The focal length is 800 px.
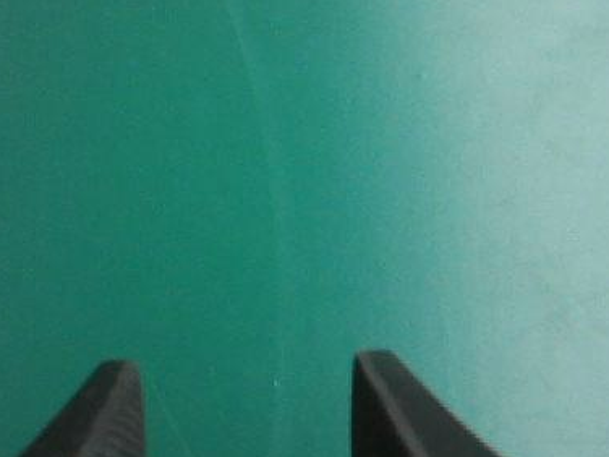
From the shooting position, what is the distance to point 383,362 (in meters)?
0.12

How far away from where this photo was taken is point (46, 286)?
37.0 cm

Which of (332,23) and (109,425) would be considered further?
(332,23)

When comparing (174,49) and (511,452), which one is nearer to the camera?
(511,452)

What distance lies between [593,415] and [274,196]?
0.515 ft

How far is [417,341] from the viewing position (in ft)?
1.07

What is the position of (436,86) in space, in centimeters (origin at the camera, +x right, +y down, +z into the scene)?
(6.1, -6.6, 37.9)

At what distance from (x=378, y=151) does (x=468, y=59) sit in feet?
0.21

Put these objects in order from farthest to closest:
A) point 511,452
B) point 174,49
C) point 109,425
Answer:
point 174,49 → point 511,452 → point 109,425

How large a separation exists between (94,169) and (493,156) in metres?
0.19

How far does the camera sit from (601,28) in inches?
14.83

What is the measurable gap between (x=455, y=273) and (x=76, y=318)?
0.552 ft

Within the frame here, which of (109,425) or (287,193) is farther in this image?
(287,193)

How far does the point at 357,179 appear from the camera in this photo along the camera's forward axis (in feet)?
1.20

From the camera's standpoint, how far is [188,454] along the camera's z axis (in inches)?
12.74

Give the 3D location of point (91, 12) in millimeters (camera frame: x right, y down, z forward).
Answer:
(-121, -123, 444)

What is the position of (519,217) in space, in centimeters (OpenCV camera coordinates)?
(8.9, -0.5, 34.3)

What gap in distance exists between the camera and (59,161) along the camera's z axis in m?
0.40

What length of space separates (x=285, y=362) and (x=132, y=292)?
8.0cm

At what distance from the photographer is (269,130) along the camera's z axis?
1.264ft

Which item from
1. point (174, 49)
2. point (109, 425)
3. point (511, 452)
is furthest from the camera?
point (174, 49)

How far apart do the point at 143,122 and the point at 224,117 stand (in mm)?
43

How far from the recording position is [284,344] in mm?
337
